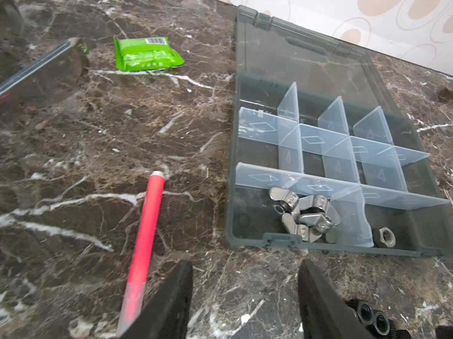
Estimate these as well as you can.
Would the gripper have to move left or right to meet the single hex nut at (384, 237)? right
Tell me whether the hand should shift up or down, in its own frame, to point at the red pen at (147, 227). down
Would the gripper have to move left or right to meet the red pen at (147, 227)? left
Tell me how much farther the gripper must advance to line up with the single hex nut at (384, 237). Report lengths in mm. 140 millimetres
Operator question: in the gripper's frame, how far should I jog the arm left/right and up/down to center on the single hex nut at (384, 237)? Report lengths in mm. 192 millimetres to the right, 131 millimetres down
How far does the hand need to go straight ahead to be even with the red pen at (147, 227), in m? 0.087 metres
